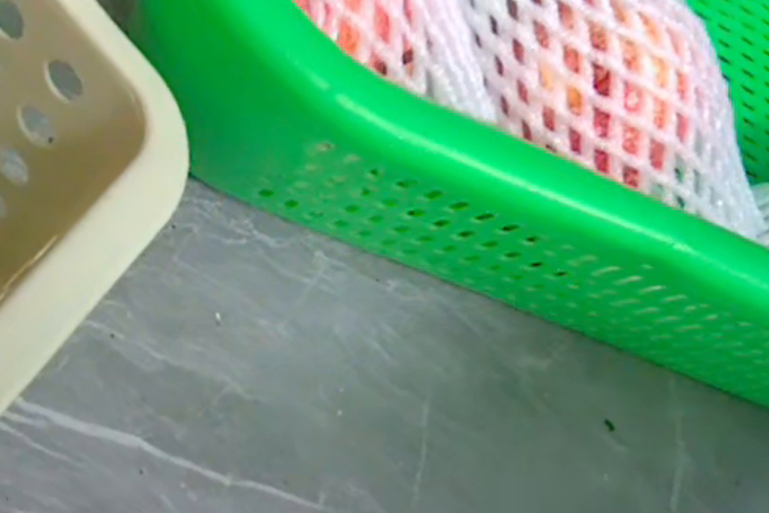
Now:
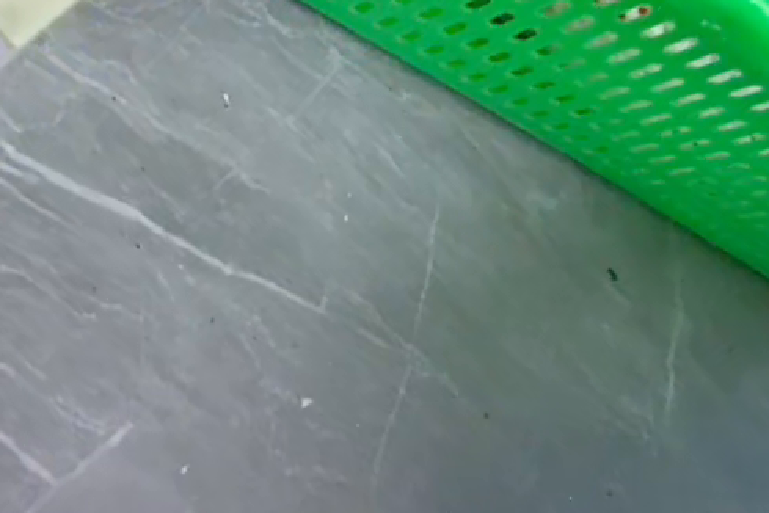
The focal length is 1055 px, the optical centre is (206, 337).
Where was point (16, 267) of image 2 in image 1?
[30, 510]
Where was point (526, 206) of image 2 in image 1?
[519, 371]
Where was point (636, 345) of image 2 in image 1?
[638, 493]
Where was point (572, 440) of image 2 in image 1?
out of view
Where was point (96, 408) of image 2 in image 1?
out of view
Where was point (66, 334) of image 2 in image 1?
out of view
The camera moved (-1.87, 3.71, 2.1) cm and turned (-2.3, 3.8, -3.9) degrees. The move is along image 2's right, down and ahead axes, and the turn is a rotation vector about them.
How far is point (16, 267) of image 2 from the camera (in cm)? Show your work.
In image 1: (30, 510)
Lens distortion: small, but non-square pixels can throw off triangulation
Depth by eye ~ 21.4 cm
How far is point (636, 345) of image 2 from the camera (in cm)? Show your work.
In image 1: (638, 493)
Lens distortion: small, but non-square pixels can throw off triangulation
Depth by eye ~ 30.5 cm
